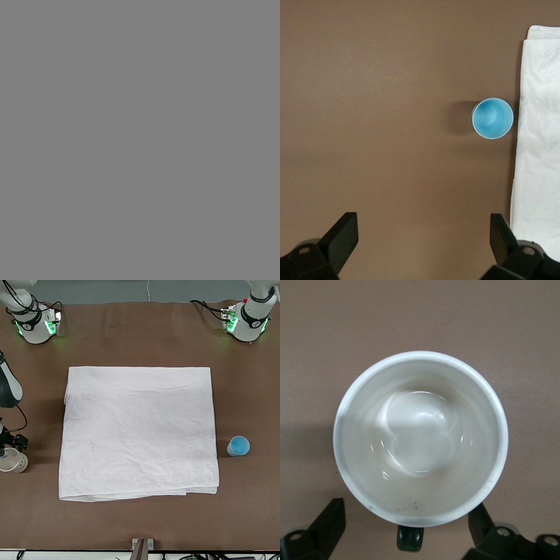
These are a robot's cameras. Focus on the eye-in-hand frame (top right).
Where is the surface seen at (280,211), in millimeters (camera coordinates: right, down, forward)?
(-346, 179, 587)

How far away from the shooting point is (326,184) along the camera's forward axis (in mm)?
561

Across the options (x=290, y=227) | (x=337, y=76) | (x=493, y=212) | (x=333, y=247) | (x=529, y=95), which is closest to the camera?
(x=333, y=247)

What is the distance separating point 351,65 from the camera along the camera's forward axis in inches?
19.48

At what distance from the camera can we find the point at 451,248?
1.875 ft

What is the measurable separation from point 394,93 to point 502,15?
27.4cm

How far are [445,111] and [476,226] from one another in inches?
11.61

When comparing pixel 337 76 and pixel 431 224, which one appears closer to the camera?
pixel 337 76

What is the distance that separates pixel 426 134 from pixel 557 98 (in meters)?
0.294

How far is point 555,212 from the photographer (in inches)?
20.07

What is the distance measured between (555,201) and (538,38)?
0.366 metres

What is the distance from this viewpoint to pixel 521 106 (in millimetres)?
470

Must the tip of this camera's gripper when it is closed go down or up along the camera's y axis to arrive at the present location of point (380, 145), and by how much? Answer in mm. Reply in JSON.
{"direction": "up", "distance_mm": 50}

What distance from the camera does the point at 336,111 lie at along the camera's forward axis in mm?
520

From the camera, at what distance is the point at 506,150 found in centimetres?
50.4

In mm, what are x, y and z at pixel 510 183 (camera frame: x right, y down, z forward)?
(215, 103, 520)

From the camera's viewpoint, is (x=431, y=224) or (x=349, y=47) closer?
(x=349, y=47)

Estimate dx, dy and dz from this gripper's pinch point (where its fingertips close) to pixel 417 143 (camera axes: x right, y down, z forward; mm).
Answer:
(-8, -55, 355)

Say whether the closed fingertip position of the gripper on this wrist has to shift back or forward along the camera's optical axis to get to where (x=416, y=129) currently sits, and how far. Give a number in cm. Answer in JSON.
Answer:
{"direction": "forward", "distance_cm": 34.8}

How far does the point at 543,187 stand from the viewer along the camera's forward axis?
502 millimetres

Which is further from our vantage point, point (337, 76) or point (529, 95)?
point (337, 76)

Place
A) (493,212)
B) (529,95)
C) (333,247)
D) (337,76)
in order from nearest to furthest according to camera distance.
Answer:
(333,247), (529,95), (337,76), (493,212)

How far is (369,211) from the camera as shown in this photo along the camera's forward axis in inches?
22.34

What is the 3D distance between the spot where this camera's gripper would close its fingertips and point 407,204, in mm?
403

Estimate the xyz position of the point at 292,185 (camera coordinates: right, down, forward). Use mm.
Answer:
(-306, 111, 569)

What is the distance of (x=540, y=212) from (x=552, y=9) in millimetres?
444

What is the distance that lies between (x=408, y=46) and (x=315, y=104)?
242 millimetres
